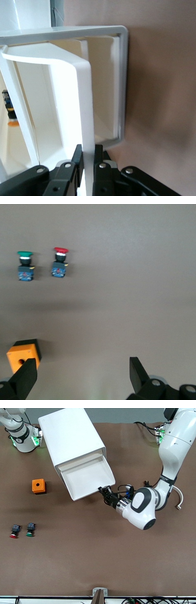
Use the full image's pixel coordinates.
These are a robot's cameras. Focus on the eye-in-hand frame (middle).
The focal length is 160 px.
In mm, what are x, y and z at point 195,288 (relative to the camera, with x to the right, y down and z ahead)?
(305, -43, 501)

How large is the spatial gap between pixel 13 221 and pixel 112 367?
554mm

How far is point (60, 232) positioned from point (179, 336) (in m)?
0.510

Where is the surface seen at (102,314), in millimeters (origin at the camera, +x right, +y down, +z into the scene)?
(13, 40, 507)

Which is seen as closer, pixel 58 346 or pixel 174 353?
pixel 58 346

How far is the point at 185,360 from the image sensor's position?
58.4 centimetres

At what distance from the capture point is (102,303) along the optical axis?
19.52 inches

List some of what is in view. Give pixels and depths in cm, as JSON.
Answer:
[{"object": "green button", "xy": [25, 264], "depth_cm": 42.8}, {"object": "red button", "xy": [60, 263], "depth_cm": 42.8}]

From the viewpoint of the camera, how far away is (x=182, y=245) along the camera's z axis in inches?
18.06

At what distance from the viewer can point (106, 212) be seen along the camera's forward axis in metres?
0.419

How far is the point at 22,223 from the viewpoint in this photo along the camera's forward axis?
16.28 inches

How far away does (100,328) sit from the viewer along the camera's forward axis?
52.2cm

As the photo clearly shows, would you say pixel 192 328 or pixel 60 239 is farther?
pixel 192 328

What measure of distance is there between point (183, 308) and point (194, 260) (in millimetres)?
152

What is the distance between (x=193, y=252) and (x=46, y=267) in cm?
43.2

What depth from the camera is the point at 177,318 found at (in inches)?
20.80

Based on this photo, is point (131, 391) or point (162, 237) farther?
point (131, 391)

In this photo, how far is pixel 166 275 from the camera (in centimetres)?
48.2
